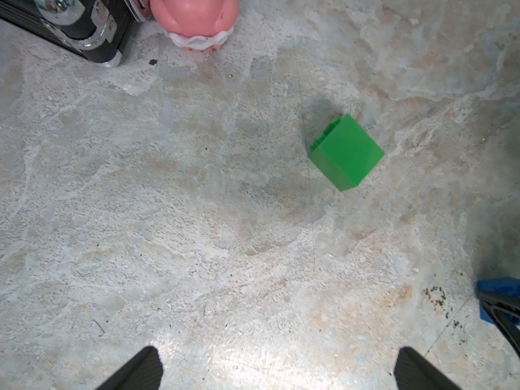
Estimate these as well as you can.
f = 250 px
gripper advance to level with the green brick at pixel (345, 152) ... 0.11 m
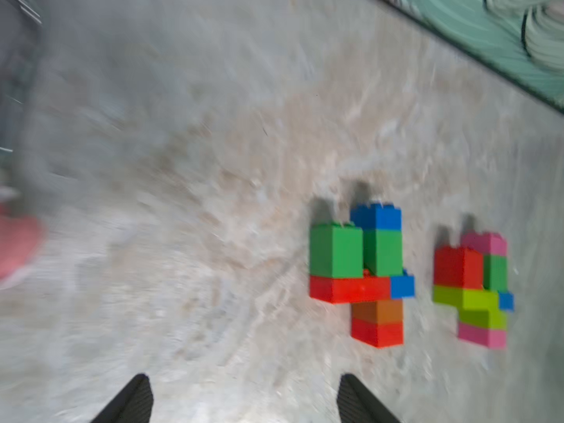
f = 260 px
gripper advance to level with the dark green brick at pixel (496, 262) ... 0.19 m
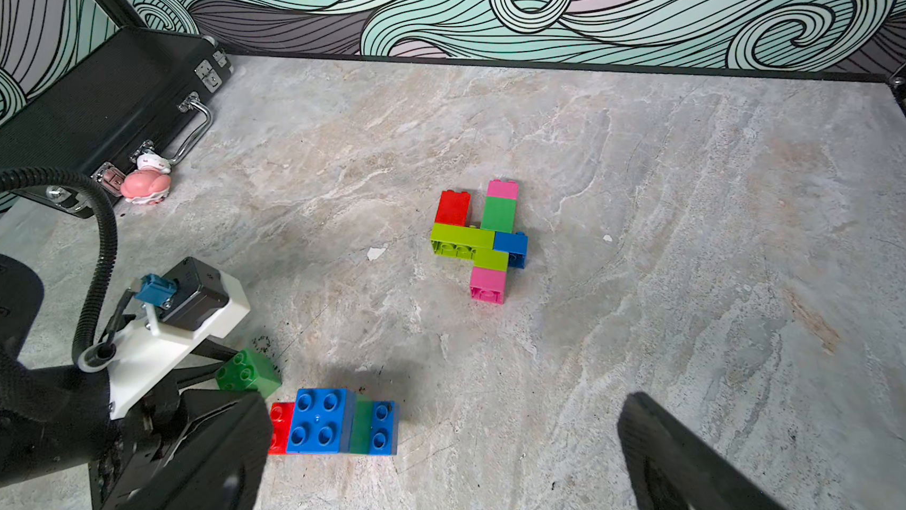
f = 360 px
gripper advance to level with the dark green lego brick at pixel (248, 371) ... 0.16 m
